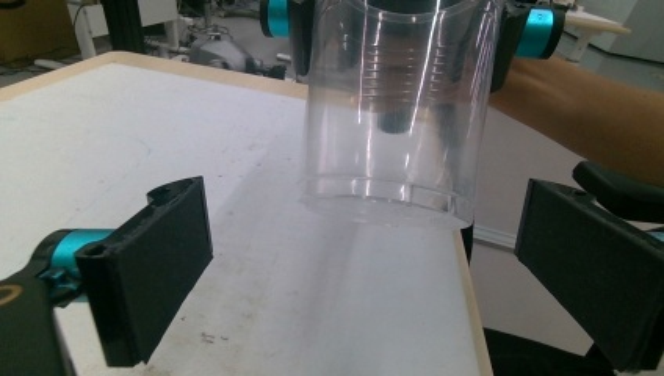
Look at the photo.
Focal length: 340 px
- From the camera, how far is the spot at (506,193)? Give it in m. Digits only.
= 1.624
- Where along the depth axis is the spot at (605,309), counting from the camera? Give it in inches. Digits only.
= 2.7
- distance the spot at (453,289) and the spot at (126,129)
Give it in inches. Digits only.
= 14.6
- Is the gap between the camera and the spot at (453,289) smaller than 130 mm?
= No.
